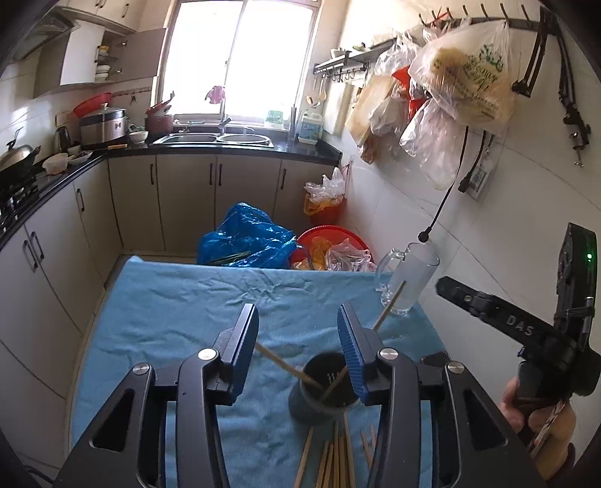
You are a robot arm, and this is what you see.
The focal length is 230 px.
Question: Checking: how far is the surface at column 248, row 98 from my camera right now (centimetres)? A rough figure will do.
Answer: Maybe 148 cm.

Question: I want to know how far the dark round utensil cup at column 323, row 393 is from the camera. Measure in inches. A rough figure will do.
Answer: Maybe 9 in.

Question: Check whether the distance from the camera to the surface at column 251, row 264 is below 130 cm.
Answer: Yes

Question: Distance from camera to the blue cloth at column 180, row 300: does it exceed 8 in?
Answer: Yes

